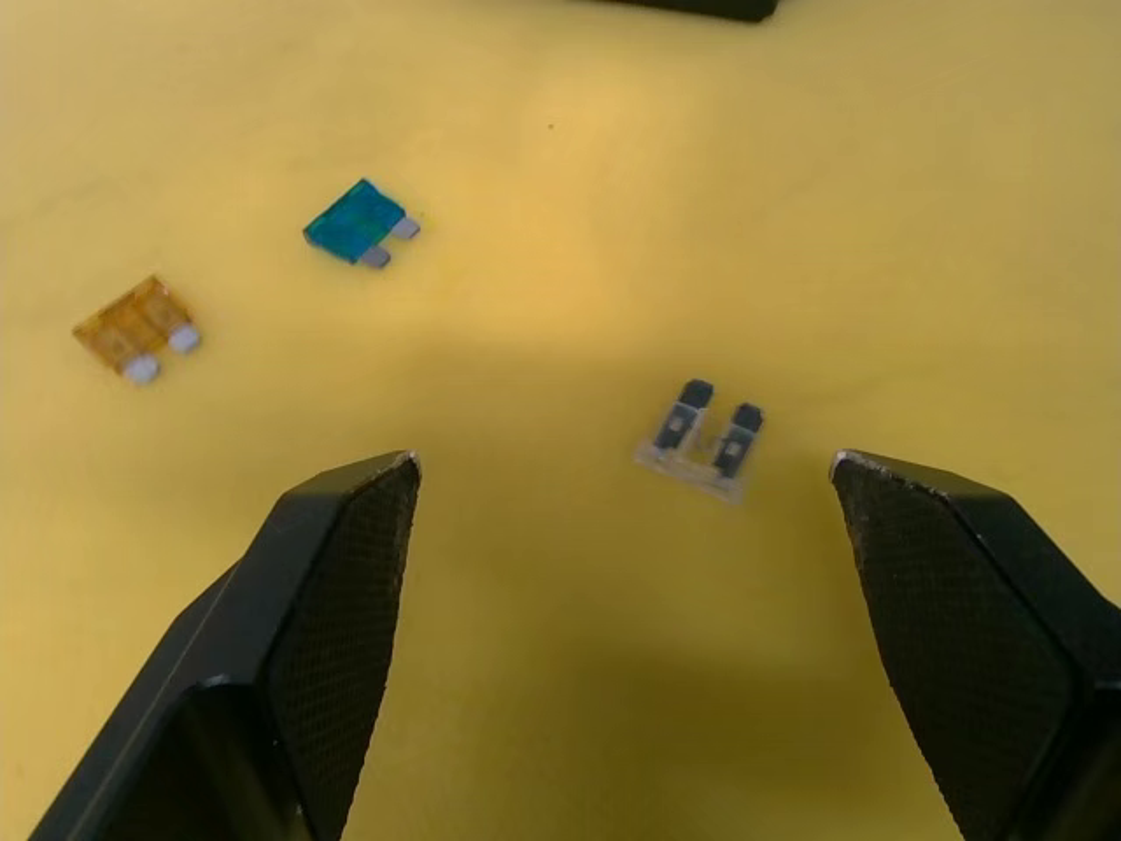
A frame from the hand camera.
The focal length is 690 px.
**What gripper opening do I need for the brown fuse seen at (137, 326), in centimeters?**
1.9 cm.

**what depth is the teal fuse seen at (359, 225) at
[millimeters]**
145 mm.

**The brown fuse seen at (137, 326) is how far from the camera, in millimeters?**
136 mm.

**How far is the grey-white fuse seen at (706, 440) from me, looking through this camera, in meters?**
0.115 m.

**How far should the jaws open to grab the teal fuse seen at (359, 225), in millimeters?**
17 mm.

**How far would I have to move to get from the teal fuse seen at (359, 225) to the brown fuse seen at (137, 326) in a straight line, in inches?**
1.9 in.

